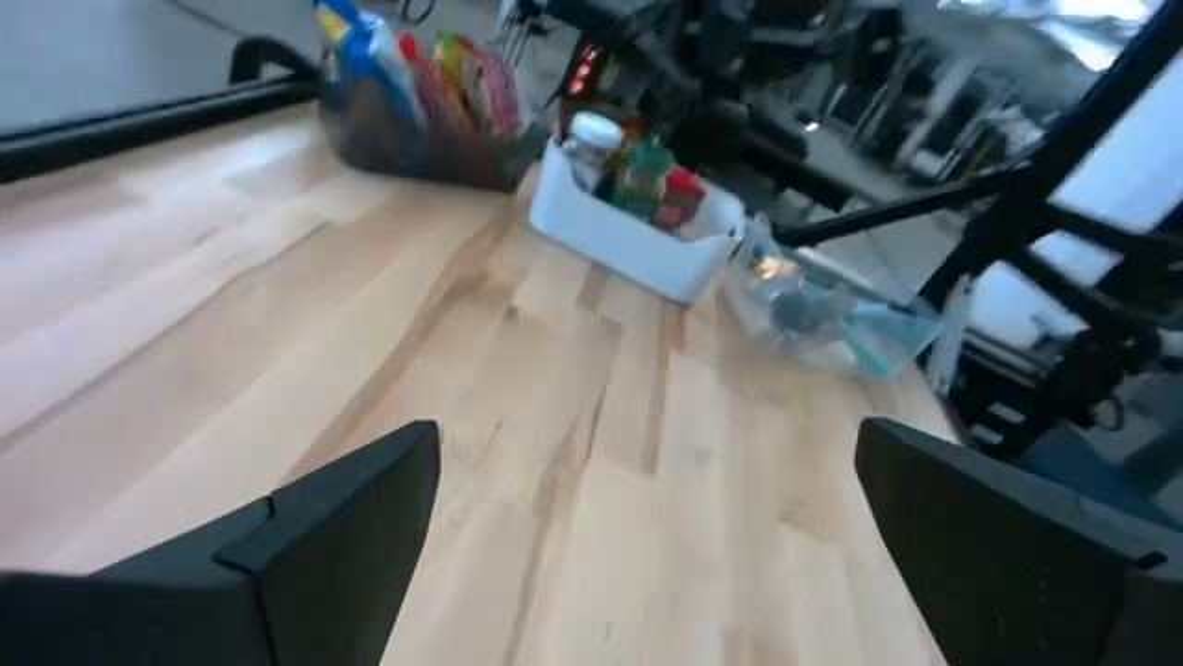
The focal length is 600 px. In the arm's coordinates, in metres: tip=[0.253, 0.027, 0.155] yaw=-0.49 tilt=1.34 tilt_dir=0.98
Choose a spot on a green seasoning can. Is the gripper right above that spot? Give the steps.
Green seasoning can: pixel (636, 171)
Going straight down, the gripper lands: below the image
Gap right in the image ≈ 0.060 m
Gap up in the image ≈ 0.432 m
Image right, in the arm's axes = (cos(yaw), sin(yaw)) = (cos(-0.49), sin(-0.49)) = (0.882, -0.471)
Image up, in the arm's axes = (-sin(yaw), cos(yaw)) = (0.471, 0.882)
Move = gap right · image right + gap up · image up = 0.060 · (0.882, -0.471) + 0.432 · (0.471, 0.882) = (0.256, 0.353) m
Target = tip + move = (0.253, 0.027) + (0.256, 0.353) = (0.509, 0.380) m
Length of the move = √(0.256² + 0.353²) = 0.436 m
Lined up (within 0.02 m)? 0.436 ≥ 0.02, so no
